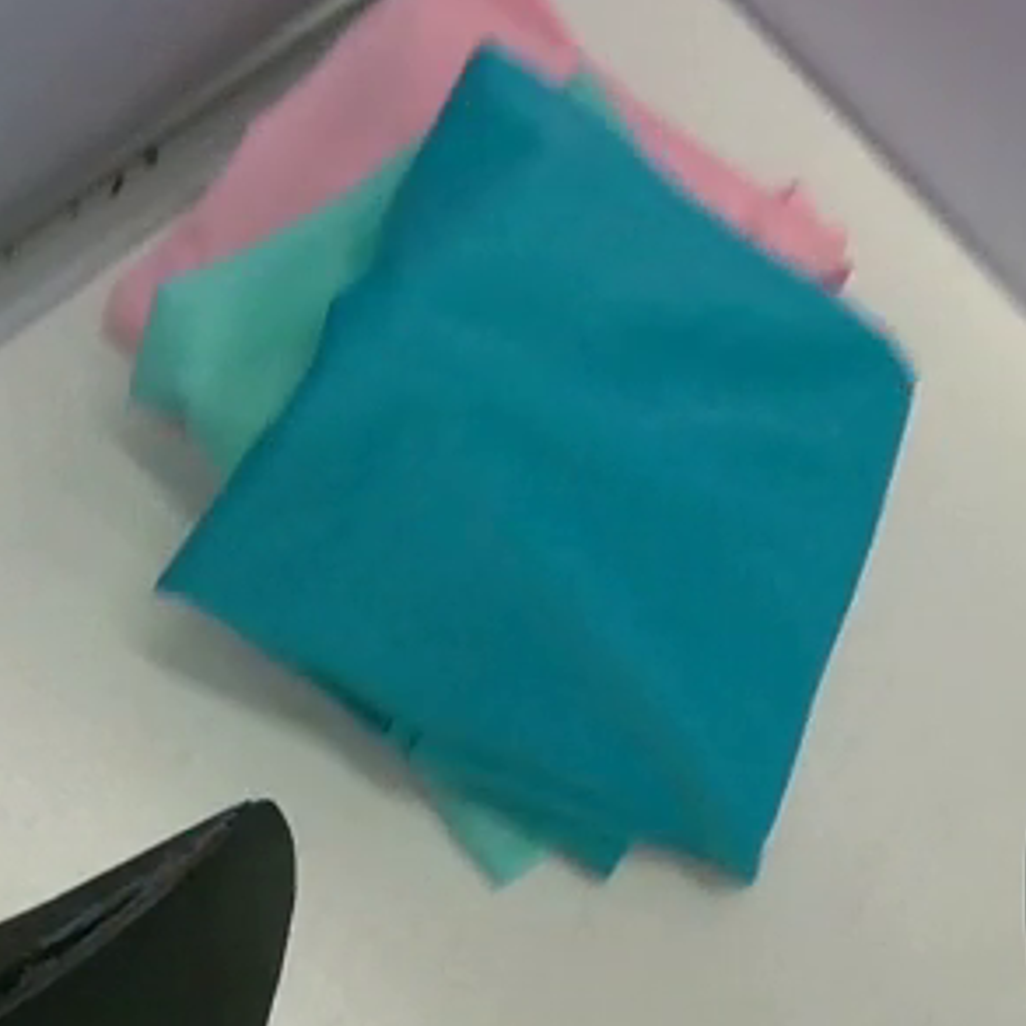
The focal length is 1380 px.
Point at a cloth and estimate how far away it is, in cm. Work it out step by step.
Pixel: (558, 505)
Edge pixels: (431, 771), (747, 241)
Size in pixels = √((747 − 431)² + (771 − 241)²) = 617 px
Actual size ≈ 21.0 cm
Distance from the camera = focal length × actual size ÷ size in pixels = 1380 × 21.0 ÷ 617 = 47.0 cm
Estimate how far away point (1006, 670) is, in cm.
59.5
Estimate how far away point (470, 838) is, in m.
0.469
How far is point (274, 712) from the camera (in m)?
0.453
